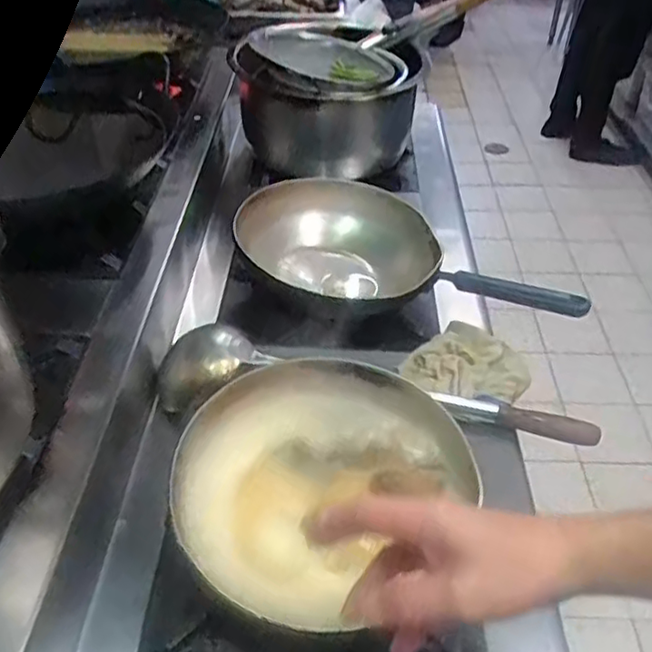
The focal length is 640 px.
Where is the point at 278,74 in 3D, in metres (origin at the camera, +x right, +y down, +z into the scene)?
(-0.075, -0.396, 1.006)

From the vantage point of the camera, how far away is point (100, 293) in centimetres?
74.2

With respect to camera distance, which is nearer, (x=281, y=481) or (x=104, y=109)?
(x=281, y=481)

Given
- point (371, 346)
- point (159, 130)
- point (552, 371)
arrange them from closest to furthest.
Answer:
point (371, 346), point (159, 130), point (552, 371)

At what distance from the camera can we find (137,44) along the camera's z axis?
1089 millimetres

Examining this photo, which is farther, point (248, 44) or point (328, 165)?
point (328, 165)

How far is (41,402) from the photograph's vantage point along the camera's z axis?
607mm

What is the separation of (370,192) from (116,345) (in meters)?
0.42

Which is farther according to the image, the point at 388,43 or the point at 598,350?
the point at 598,350

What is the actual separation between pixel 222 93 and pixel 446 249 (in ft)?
1.71

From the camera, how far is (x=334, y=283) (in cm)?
87.8

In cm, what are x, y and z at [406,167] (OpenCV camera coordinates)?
(14.9, -29.3, 118.0)

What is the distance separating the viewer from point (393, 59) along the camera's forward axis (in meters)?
1.09

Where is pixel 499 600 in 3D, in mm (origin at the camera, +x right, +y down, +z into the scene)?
(98, 155, 360)

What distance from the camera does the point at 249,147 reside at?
117.6cm

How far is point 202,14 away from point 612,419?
1.42 metres

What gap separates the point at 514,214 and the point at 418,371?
1798 mm

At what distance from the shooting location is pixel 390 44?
110.6 cm

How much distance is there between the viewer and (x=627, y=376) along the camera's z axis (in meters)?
1.84

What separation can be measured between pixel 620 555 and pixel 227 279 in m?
0.67

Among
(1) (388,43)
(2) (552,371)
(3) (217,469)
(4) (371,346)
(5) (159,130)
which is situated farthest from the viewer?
(2) (552,371)

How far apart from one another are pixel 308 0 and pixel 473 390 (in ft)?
3.77

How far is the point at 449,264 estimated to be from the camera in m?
1.05
